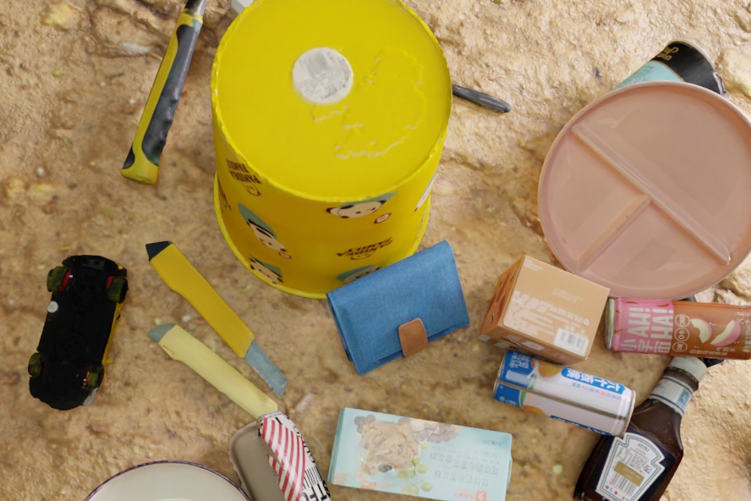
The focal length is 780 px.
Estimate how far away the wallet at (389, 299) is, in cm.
77.3
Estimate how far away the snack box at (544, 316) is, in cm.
78.5
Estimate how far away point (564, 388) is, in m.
0.754
